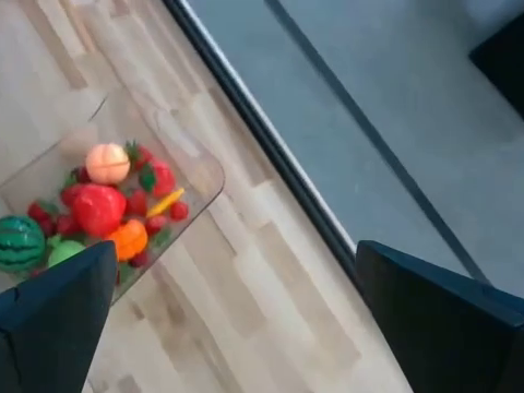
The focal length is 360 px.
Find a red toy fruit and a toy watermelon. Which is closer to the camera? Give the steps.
Red toy fruit: pixel (99, 201), depth: about 40.1 cm
Toy watermelon: pixel (12, 241), depth: about 36.3 cm
Comparison: 36.3 < 40.1
Closer to the camera: toy watermelon
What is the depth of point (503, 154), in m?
2.017
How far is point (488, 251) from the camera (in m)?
1.739
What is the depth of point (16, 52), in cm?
50.1
